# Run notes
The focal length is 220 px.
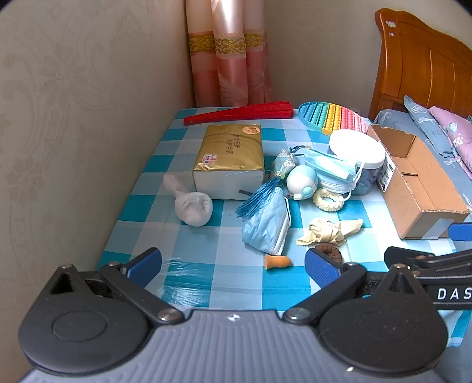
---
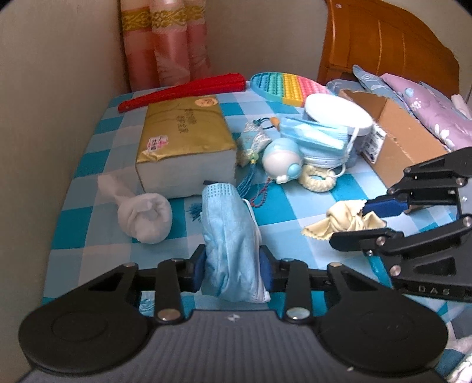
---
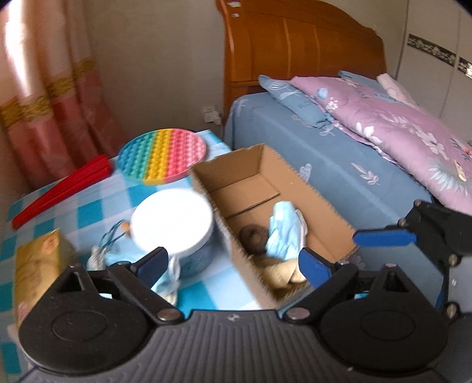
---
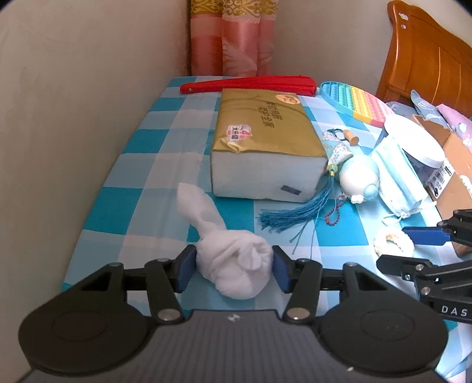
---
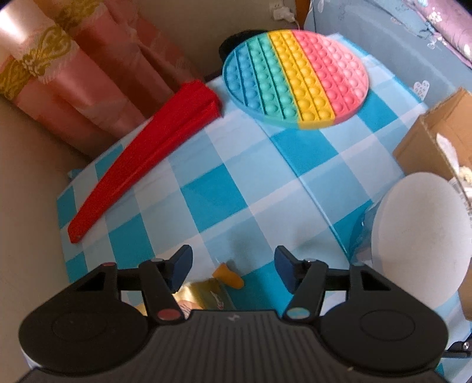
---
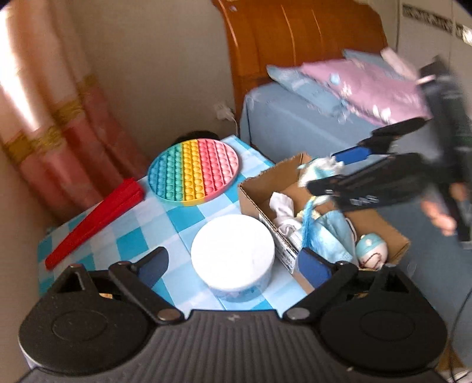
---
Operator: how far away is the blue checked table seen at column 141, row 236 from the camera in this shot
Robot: 362 mm
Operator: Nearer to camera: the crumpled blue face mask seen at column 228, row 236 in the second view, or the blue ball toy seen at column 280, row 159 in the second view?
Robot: the crumpled blue face mask
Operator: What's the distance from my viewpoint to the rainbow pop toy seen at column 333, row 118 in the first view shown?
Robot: 509 mm
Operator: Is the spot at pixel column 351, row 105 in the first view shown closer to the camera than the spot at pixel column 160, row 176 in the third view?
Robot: no
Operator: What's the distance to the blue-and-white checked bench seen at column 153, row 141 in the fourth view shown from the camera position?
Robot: 268 mm
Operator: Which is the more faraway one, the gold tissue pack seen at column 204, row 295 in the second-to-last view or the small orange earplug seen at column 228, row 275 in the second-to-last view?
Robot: the small orange earplug
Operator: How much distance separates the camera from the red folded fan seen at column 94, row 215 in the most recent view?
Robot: 380 mm
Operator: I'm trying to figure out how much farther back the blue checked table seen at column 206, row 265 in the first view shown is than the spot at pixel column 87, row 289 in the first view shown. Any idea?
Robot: 188 mm
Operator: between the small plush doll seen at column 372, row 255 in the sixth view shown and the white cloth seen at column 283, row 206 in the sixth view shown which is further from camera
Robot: the white cloth
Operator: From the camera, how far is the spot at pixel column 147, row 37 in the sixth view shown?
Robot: 754 mm
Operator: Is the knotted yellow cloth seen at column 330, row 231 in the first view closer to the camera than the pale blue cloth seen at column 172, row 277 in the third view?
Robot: no
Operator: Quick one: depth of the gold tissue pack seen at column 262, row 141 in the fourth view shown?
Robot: 169 mm
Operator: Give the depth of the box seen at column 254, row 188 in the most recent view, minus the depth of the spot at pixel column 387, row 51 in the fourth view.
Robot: -455 mm
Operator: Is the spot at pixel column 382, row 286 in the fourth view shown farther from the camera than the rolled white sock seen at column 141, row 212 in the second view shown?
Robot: no
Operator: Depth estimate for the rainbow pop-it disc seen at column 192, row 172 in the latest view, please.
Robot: 441 mm
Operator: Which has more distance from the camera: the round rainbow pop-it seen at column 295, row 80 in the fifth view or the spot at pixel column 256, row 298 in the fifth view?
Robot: the round rainbow pop-it seen at column 295, row 80 in the fifth view
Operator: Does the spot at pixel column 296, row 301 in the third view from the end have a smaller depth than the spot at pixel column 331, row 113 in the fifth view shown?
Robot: yes
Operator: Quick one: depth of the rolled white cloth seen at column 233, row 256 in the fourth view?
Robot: 128 mm
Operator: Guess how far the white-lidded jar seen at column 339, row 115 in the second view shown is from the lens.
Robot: 243 mm
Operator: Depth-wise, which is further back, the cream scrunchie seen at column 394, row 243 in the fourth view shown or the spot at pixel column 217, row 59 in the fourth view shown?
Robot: the spot at pixel column 217, row 59 in the fourth view shown
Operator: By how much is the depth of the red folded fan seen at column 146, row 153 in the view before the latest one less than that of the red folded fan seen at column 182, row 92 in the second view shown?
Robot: 162 mm
